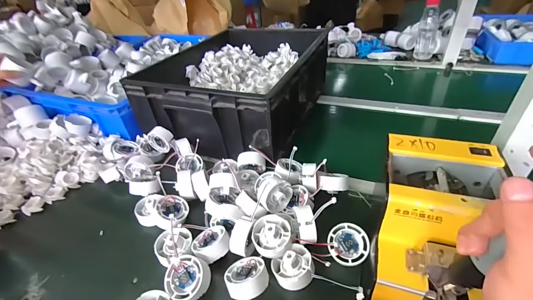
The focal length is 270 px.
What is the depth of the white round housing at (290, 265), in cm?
35.8
